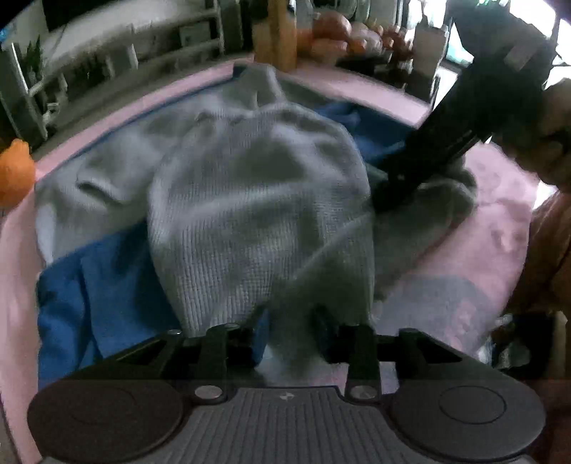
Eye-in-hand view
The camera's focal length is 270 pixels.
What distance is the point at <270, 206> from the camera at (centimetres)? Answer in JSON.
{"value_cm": 17.3}
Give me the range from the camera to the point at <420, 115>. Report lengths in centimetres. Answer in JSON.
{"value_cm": 33.1}
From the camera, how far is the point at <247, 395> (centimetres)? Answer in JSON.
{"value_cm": 5.8}
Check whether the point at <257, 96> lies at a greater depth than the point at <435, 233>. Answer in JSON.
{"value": true}
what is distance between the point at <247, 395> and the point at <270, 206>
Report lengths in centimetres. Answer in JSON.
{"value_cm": 13.2}
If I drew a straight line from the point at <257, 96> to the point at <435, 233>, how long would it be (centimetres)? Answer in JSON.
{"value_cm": 30.9}
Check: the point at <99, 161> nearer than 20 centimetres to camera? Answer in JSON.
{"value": false}
